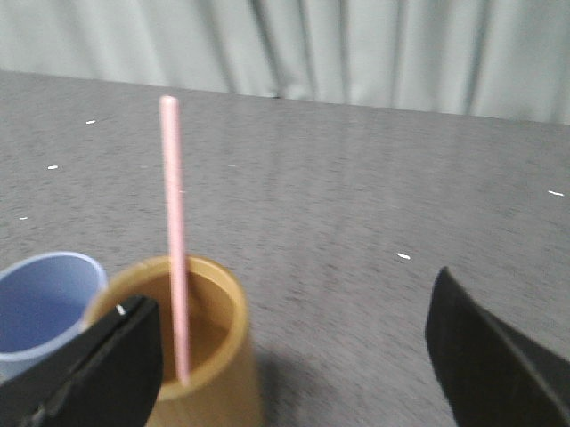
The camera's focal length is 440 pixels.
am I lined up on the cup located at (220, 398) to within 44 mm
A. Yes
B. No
B
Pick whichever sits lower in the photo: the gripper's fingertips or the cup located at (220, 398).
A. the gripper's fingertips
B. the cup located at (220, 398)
B
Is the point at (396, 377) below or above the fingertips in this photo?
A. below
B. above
A
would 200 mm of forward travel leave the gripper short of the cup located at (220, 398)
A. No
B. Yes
A
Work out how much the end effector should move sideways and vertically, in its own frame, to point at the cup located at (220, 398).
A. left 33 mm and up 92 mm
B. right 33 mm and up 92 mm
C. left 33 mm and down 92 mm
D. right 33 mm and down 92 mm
C
